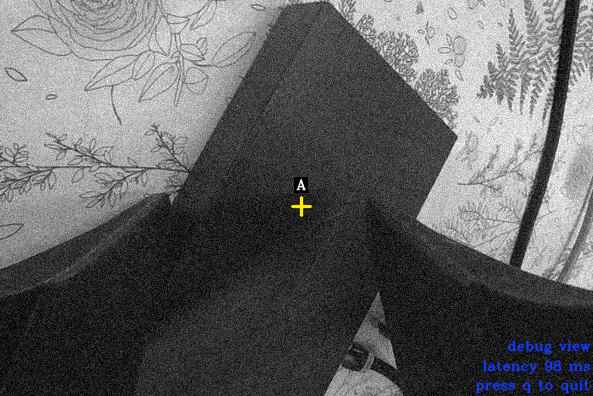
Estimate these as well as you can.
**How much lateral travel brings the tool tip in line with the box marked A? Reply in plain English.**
0.012 m right to line up with the box marked A.

